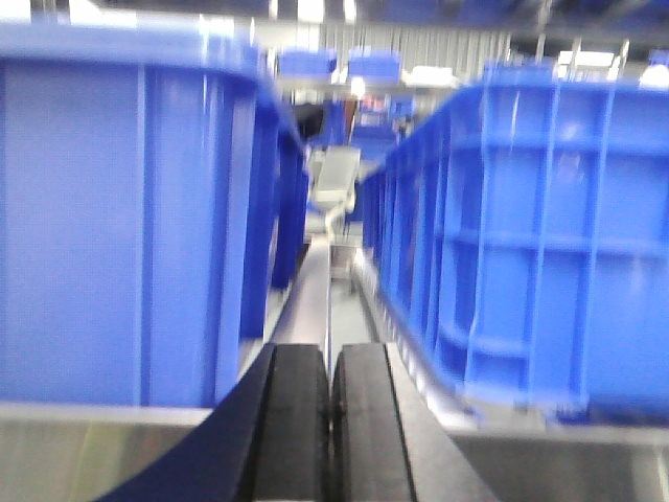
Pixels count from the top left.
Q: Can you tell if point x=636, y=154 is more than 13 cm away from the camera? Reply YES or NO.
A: YES
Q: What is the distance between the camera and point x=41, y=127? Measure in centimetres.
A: 21.3 cm
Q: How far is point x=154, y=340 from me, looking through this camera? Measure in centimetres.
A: 22.2 cm
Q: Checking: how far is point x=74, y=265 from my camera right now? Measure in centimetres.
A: 21.6 cm
